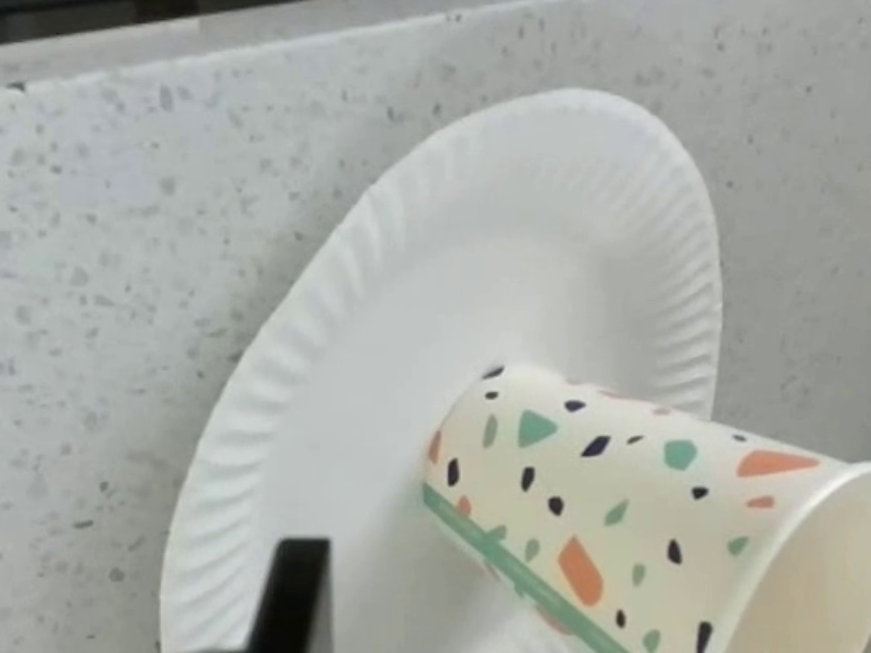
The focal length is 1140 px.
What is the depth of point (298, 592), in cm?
13.9
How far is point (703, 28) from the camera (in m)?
0.342
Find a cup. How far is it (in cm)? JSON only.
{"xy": [692, 539], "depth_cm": 26.3}
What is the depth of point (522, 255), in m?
0.322
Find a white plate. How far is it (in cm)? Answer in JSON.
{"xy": [525, 246], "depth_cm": 32.0}
